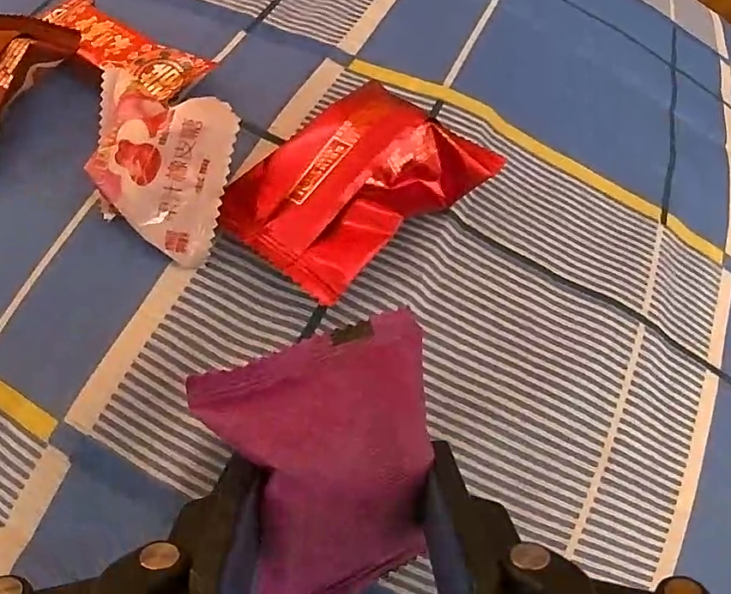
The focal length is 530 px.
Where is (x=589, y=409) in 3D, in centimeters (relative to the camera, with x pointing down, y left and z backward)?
(3.3, -6.7, -14.6)

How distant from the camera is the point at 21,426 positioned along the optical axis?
0.116m

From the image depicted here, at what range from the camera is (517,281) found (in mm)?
158

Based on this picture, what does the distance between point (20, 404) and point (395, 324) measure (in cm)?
10.2

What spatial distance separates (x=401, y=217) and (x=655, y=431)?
4.16 inches

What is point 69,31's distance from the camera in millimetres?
145

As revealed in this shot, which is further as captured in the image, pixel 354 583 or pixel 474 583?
pixel 354 583

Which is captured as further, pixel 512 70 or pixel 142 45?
pixel 512 70

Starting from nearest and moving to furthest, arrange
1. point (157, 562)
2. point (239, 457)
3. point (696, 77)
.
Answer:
point (157, 562) < point (239, 457) < point (696, 77)

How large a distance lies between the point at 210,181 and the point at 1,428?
0.290 feet

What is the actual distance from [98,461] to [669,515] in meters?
0.169

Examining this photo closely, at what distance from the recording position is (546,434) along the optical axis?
0.141 m

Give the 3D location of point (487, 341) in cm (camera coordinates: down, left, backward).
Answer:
(1.3, -3.5, -14.9)

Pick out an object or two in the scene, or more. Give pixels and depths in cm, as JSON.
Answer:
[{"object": "pink-and-white packet", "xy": [170, 172], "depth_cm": 12.8}, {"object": "purple pillow-shaped packet", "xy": [329, 455], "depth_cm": 10.1}, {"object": "glossy red foil packet", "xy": [354, 184], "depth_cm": 14.1}, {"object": "checked cloth", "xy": [569, 60], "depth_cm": 20.4}]

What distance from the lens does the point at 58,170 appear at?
0.481ft

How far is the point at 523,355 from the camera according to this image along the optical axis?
0.490ft

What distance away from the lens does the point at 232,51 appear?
6.94 inches

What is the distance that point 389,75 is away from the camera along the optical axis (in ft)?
0.597
